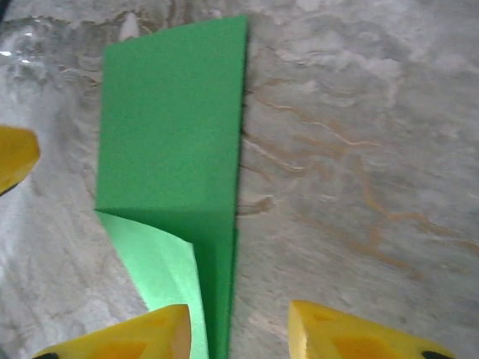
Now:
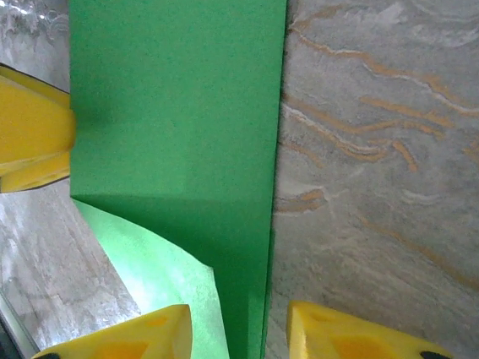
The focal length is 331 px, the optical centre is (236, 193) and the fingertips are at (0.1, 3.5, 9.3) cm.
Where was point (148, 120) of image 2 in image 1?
[152, 150]
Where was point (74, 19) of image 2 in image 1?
[104, 77]
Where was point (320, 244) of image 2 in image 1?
[271, 235]
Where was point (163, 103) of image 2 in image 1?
[159, 139]
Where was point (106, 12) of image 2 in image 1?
[127, 74]
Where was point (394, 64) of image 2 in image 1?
[312, 115]
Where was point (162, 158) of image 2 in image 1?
[162, 177]
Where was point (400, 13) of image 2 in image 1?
[314, 85]
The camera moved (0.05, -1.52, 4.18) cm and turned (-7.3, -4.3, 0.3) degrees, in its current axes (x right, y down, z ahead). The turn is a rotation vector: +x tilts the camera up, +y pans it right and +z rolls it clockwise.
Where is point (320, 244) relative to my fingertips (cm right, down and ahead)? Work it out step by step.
Same point in image 1: (271, 235)
Lens distortion: small
Without the rotation = (271, 235) rotated by (7.3, 4.3, -0.3) degrees = (296, 193)
Disparity in y = 193 − 244 = -51 px
Pixels from centre = 193 − 193 = 0 px
Depth = (focal length × move down − pixels from centre × move ahead) ÷ disparity = (331 × (-1.52) − 0 × 4.18) ÷ (-51) = (-503.12 − 0) ÷ (-51) = -503.12 ÷ (-51) = 9.9 cm
Right of the camera = (x − centre x) × depth ÷ focal length = (320 − 236) × 9.9 ÷ 331 = 2.5 cm
Down from the camera = (y − centre y) × depth ÷ focal length = (244 − 193) × 9.9 ÷ 331 = 1.5 cm
From the fingertips = (right, down, depth) − fingertips = (2.5, 1.5, 9.9) − (0.1, 3.5, 9.3) = (2.4, -2.0, 0.6) cm
If I closed now, would that point be between the fingertips? maybe
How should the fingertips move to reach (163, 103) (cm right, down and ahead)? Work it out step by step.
Same point in image 1: (159, 139)
Lens distortion: small
Without the rotation = (159, 139) rotated by (7.3, 4.3, -0.3) degrees = (183, 96)
Disparity in x = 183 − 163 = 20 px
Pixels from centre = 183 − 236 = -53 px
Depth = (focal length × move right − pixels from centre × move ahead) ÷ disparity = (331 × 0.05 − (-53) × 4.18) ÷ 20 = (16.55 − (-221.54)) ÷ 20 = 238.09 ÷ 20 = 11.9 cm
Right of the camera = (x − centre x) × depth ÷ focal length = (163 − 236) × 11.9 ÷ 331 = -2.6 cm
Down from the camera = (y − centre y) × depth ÷ focal length = (103 − 193) × 11.9 ÷ 331 = -3.2 cm
From the fingertips = (right, down, depth) − fingertips = (-2.6, -3.2, 11.9) − (0.1, 3.5, 9.3) = (-2.7, -6.7, 2.6) cm
If I closed now, would that point be between the fingertips? no
